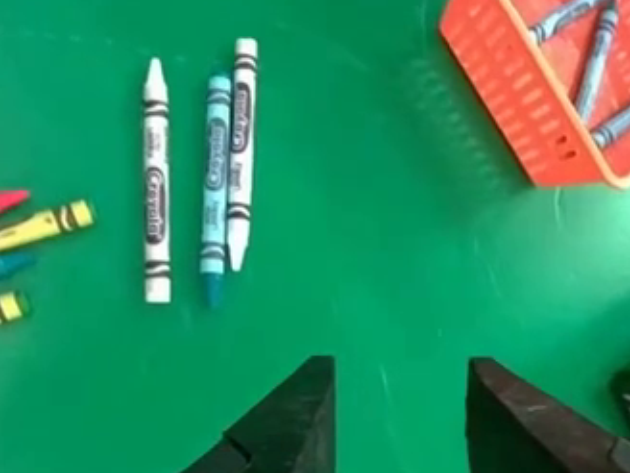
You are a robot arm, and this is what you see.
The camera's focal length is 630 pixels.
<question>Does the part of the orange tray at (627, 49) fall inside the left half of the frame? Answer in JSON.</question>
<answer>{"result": "no"}</answer>
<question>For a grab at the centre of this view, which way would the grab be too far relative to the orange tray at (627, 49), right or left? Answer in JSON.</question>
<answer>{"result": "left"}</answer>
